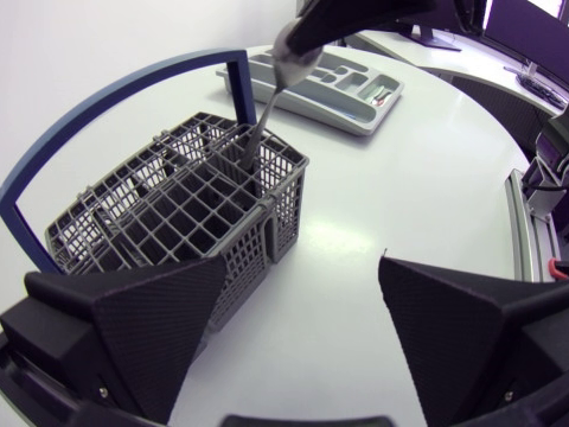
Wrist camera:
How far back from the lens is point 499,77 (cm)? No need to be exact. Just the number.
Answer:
88
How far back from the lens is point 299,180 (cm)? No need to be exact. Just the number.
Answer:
24
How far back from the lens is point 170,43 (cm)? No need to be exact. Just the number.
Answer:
62
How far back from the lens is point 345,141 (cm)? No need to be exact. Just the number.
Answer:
44
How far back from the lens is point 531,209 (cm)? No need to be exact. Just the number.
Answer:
29
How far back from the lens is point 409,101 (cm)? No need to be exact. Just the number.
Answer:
56
